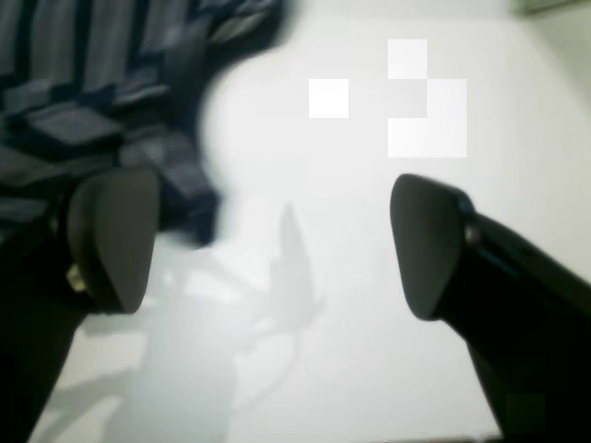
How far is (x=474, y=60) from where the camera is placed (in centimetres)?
28.2

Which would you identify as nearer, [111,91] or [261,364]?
[111,91]

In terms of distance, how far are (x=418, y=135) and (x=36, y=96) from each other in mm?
268

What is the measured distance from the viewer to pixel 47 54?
0.187 metres

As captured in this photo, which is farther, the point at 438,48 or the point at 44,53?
the point at 438,48

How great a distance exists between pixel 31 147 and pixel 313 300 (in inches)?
8.73

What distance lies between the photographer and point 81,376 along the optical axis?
0.230 metres

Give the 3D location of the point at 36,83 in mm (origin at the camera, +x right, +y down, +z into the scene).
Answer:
(-154, -82, 188)

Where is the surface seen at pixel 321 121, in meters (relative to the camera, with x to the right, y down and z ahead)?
(0.018, -0.073, 0.249)

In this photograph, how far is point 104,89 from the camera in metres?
0.199

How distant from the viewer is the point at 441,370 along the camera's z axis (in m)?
0.331

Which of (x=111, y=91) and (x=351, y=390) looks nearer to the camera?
(x=111, y=91)

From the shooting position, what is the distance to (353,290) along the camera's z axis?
0.288 metres

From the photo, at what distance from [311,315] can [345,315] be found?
0.105 feet

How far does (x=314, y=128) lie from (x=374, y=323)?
0.176 m

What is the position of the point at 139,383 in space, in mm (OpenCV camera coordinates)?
(-118, 122, 245)

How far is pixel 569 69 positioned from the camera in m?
0.316

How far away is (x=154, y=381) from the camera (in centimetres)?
24.9

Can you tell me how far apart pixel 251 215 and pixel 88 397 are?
17.9 centimetres

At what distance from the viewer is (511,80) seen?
0.298 m

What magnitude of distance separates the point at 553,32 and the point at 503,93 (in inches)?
2.77
